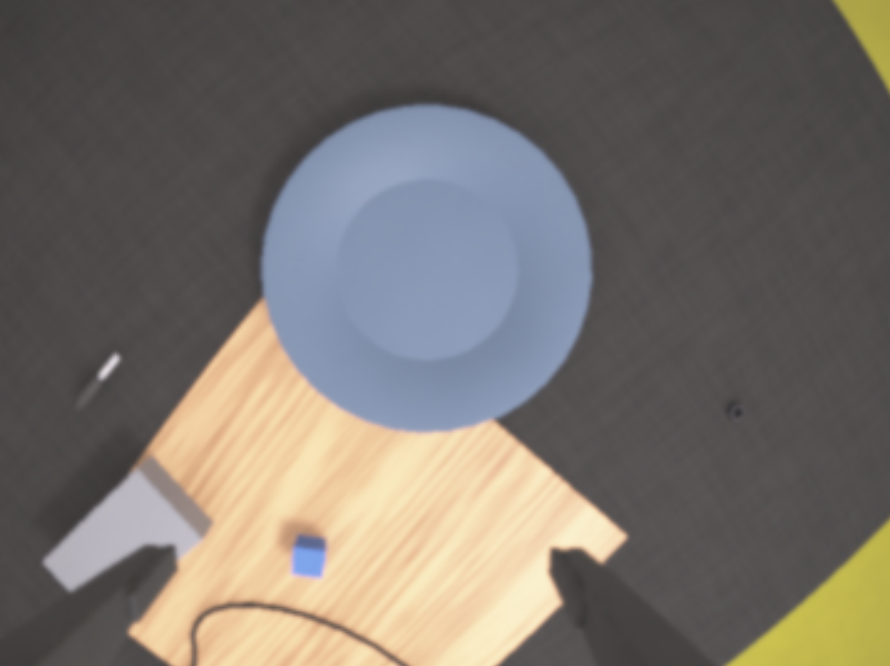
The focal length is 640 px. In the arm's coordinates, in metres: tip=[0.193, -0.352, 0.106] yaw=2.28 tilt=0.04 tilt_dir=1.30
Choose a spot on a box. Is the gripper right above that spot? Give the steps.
Box: at (130, 525)
Spot straight below the gripper: (378, 378)
Gap right in the image ≈ -0.135 m
Gap up in the image ≈ -0.076 m
Image right, in the arm's axes = (cos(yaw), sin(yaw)) = (cos(2.28), sin(2.28)) = (-0.651, 0.759)
Image up, in the arm's axes = (-sin(yaw), cos(yaw)) = (-0.759, -0.651)
Move = gap right * image right + gap up * image up = -0.135 * (-0.651, 0.759) + (-0.076) * (-0.759, -0.651) = (0.146, -0.053) m
Goal = tip + move = (0.193, -0.352) + (0.146, -0.053) = (0.339, -0.405) m
Length of the move = sqrt(0.146^2 + (-0.053)^2) = 0.155 m
Lined up (within 0.02 m)? 0.155 >= 0.02, so no
